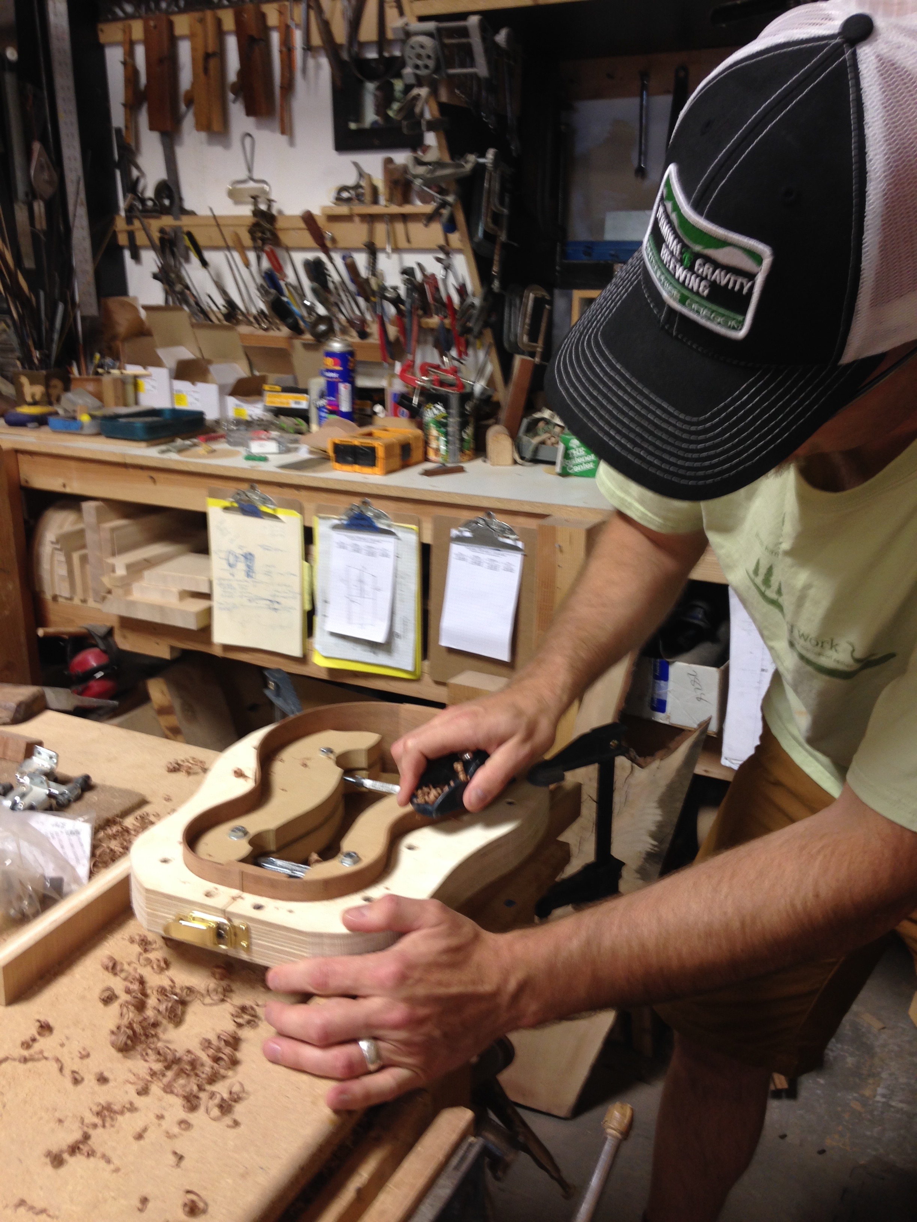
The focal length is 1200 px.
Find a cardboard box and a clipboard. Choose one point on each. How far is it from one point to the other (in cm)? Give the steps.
Cardboard box: pixel (679, 693), depth ≈ 201.4 cm
Clipboard: pixel (400, 609), depth ≈ 208.6 cm
Difference in the image plane ≈ 49.1 cm
Depth difference = 208.6 - 201.4 = 7.2 cm
Total distance = √(difference in the image plane² + depth difference²) = √(49.1² + 7.2²) = 49.6 cm
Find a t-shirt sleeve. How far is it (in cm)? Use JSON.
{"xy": [648, 505], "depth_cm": 153.7}
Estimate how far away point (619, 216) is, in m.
2.338
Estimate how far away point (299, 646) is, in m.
2.187
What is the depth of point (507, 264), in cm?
227.3
